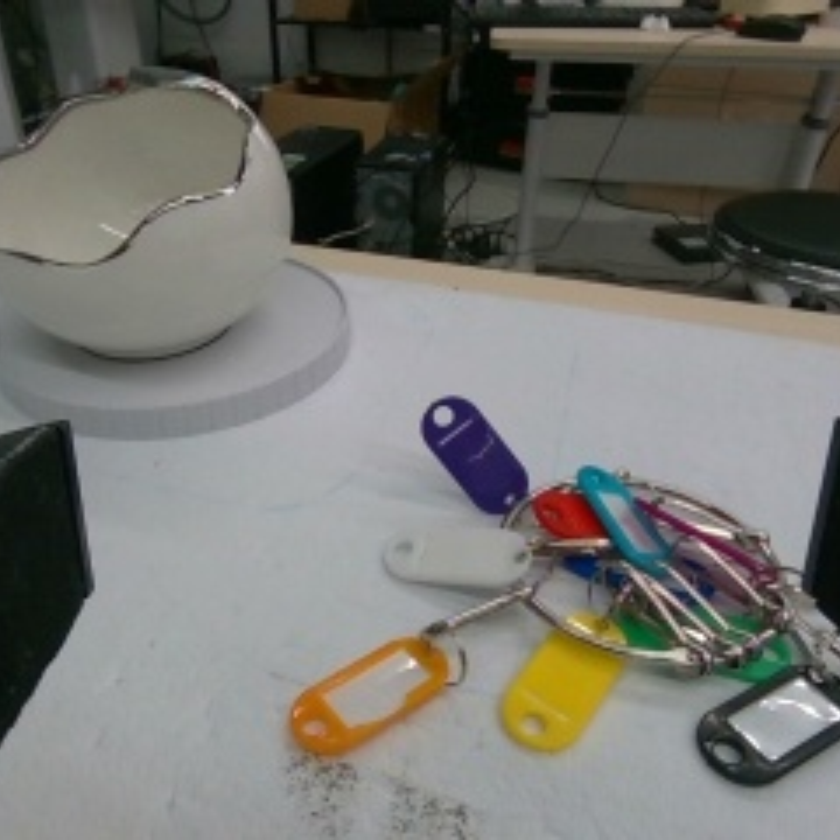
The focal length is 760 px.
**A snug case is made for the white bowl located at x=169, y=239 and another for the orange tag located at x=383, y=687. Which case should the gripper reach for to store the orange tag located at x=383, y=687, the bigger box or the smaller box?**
The smaller box

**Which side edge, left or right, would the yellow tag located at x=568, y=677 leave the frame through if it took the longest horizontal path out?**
Left

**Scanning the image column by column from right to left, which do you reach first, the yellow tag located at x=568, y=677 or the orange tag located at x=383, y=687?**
The yellow tag

